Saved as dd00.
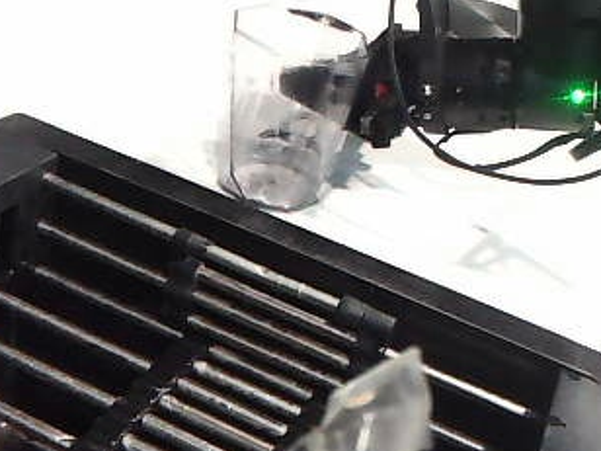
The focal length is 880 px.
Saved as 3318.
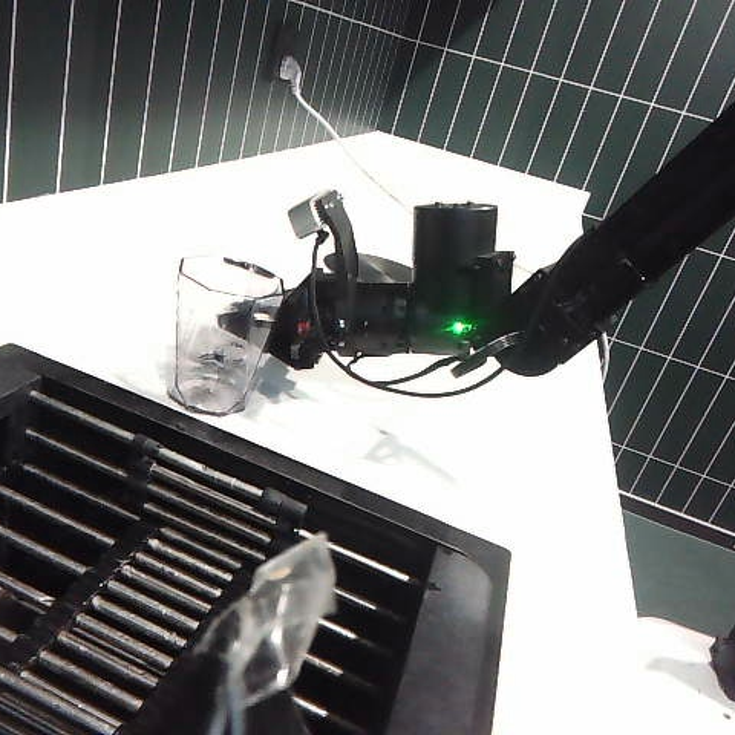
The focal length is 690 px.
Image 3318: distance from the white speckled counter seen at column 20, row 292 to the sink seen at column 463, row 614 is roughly 18.5 inches
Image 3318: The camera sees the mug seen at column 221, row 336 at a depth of 19.1 inches.
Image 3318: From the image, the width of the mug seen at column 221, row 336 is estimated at 2.5 inches.
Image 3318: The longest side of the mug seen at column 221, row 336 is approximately 4.6 inches.
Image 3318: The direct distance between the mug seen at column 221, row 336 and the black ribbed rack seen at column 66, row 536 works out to 6.8 inches.
